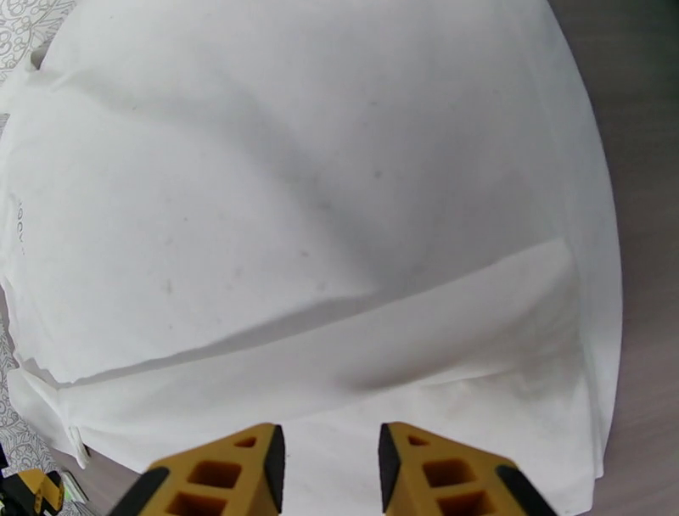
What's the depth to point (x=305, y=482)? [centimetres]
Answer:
15.7
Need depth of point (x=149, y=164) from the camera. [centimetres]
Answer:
16.7
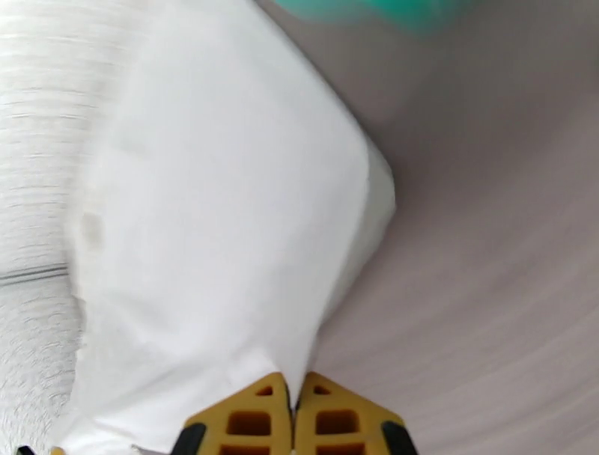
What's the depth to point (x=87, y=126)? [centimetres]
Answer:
44.2
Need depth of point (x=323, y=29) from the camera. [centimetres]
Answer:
18.9
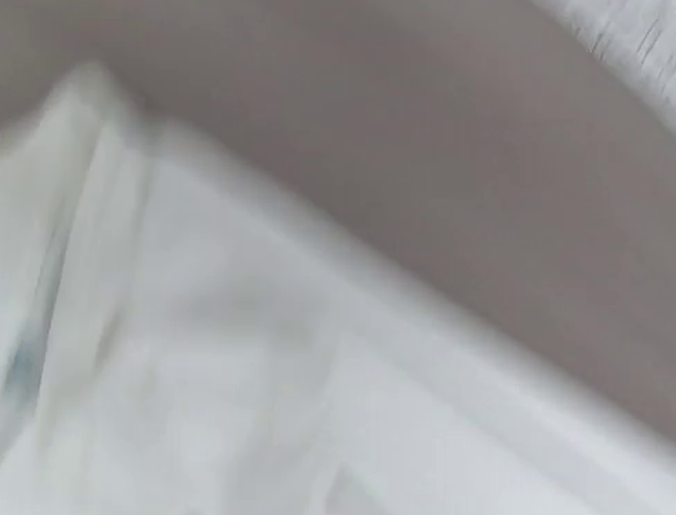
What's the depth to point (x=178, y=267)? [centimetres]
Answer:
24.2
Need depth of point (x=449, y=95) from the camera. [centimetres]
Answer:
33.9
